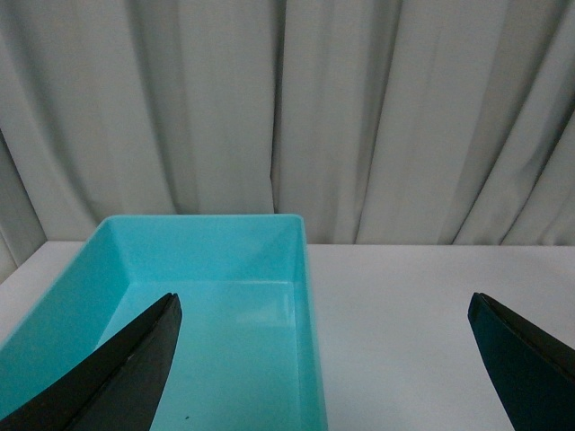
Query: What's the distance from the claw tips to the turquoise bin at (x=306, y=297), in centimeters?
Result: 23.2 cm
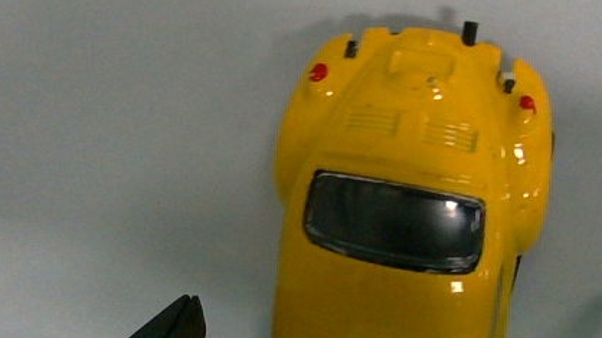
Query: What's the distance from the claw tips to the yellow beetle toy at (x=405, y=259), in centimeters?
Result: 2.9 cm
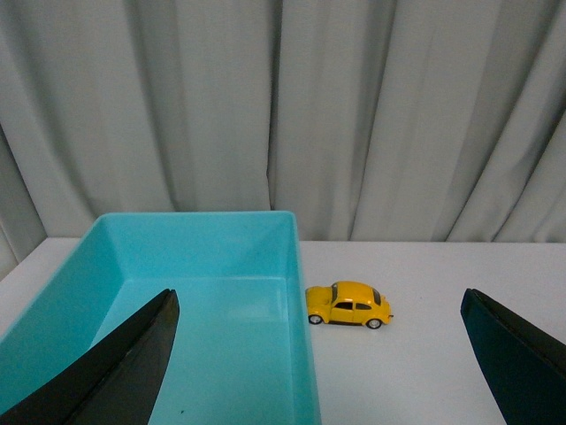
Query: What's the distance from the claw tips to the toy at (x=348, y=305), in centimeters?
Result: 32.0 cm
